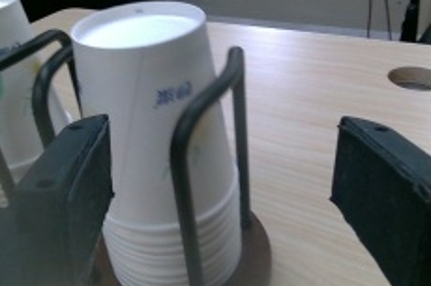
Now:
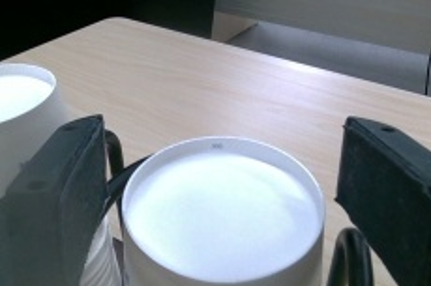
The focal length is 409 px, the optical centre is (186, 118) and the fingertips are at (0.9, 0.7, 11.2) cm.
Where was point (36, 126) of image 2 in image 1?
[6, 22]
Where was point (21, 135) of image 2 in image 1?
out of view
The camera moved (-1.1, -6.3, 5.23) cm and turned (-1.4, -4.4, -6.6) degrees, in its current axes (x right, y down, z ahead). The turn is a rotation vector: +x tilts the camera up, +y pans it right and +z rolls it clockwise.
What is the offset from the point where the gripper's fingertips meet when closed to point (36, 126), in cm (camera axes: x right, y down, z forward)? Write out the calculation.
Same point in image 1: (6, 22)
Lens distortion: small
With the camera's turn undone = (6, 22) rotated by (1.4, 4.4, 6.6) degrees = (54, -4)
Disparity in y = -4 - 126 = -130 px
Pixels from centre = -4 - 118 = -122 px
Depth = (focal length * move down - pixels from centre * move ahead) / disparity = (409 * (-6.3) - (-122) * 5.23) / (-130) = (-2576.7 - (-638.06)) / (-130) = -1938.64 / (-130) = 14.9 cm
Right of the camera = (x - centre x) * depth / focal length = (36 - 186) * 14.9 / 409 = -5.5 cm
Down from the camera = (y - centre y) * depth / focal length = (126 - 118) * 14.9 / 409 = 0.3 cm
From the fingertips = (right, down, depth) - fingertips = (-5.5, 0.3, 14.9) - (0.9, 0.7, 11.2) = (-6.4, -0.4, 3.7) cm
Would closing now pinch that exact spot? no
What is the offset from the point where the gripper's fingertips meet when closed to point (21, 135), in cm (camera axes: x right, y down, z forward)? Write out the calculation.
Same point in image 1: out of view, so can't triangulate
Depth by eye ≈ 14.5 cm
Right of the camera = (x - centre x) * depth / focal length = (21 - 186) * 14.5 / 409 = -5.8 cm
Down from the camera = (y - centre y) * depth / focal length = (135 - 118) * 14.5 / 409 = 0.6 cm
From the fingertips = (right, down, depth) - fingertips = (-5.8, 0.6, 14.5) - (0.9, 0.7, 11.2) = (-6.7, -0.1, 3.3) cm
Would closing now pinch that exact spot? no
